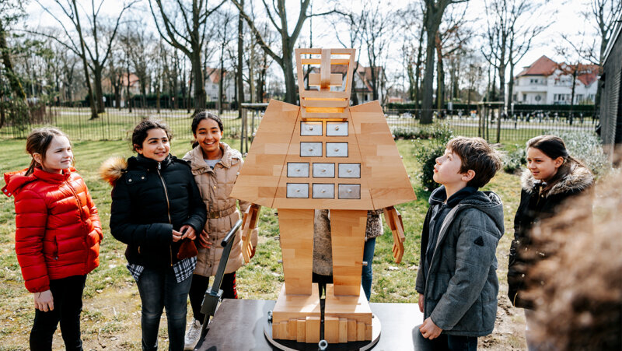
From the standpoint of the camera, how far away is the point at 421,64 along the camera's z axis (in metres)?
25.9

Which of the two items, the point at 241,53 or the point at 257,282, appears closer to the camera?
the point at 257,282

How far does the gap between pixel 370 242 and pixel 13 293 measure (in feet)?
11.6

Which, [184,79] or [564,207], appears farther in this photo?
[184,79]

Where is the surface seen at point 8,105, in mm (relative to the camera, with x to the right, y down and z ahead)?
(-11702, -2704, 14602)

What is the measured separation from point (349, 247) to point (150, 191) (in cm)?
121

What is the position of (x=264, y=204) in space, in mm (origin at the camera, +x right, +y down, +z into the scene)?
(-258, 160, 2107)

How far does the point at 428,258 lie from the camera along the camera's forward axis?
6.59ft

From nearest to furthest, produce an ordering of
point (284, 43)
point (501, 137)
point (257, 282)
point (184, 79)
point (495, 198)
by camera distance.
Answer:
point (495, 198) → point (257, 282) → point (284, 43) → point (501, 137) → point (184, 79)

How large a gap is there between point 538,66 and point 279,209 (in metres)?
61.7

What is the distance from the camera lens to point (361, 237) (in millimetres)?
2152

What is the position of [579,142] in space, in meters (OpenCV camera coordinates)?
(5.94, -0.72, 8.36)

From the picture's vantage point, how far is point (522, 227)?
2.37 metres

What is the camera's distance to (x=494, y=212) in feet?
5.74

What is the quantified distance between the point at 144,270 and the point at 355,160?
142 cm

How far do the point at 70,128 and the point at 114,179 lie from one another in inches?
727

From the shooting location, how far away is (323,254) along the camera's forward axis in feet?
8.50

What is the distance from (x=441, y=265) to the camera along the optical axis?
1.84 metres

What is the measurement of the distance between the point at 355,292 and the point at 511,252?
1.09 meters

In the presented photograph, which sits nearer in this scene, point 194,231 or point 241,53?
point 194,231

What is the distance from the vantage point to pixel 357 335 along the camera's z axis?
6.86 feet

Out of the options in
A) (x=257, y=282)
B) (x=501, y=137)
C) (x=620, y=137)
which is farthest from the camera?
(x=501, y=137)

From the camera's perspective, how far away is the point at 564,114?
25359 mm
